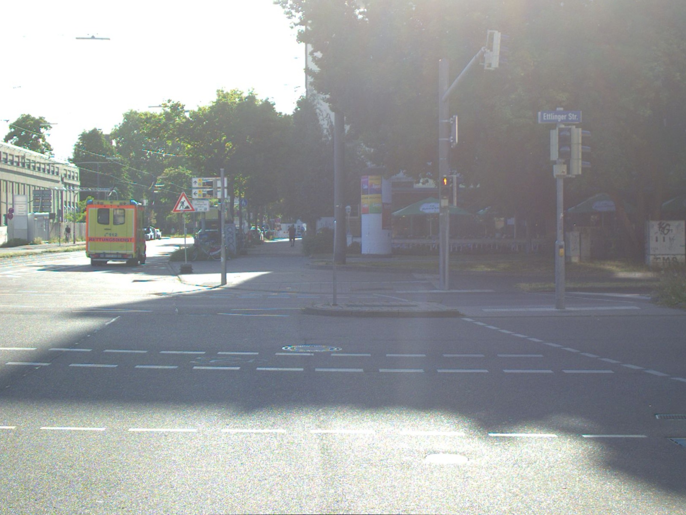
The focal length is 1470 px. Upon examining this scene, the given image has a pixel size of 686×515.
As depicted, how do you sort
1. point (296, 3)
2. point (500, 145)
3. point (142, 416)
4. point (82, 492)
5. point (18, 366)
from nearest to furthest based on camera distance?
point (82, 492) → point (142, 416) → point (18, 366) → point (500, 145) → point (296, 3)

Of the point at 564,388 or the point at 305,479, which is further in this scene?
the point at 564,388

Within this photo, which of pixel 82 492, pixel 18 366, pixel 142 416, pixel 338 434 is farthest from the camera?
pixel 18 366

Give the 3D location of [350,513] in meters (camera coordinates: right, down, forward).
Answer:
(0.04, 1.43, 8.26)

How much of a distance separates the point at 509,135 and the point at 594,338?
79.3ft

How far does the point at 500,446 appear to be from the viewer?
1098 centimetres

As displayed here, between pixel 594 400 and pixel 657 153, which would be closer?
pixel 594 400

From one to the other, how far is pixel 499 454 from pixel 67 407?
13.9 feet

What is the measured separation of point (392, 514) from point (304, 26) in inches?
1775

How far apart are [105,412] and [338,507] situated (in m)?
4.56

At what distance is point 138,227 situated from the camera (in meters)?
61.0

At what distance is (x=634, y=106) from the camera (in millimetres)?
43701

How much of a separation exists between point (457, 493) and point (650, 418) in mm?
4207

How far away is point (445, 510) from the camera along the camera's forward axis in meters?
8.49

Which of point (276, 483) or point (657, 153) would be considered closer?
point (276, 483)

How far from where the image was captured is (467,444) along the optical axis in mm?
11090

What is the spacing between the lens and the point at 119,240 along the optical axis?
61.0 m

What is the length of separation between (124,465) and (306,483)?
139 centimetres

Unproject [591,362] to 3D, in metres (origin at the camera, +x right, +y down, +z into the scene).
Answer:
(2.96, 1.24, 17.58)

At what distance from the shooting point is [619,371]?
16657 millimetres

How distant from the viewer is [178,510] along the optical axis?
27.2 feet

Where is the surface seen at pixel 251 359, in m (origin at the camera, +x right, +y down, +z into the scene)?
(-1.10, 1.22, 17.60)

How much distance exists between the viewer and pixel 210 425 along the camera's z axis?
11.8m
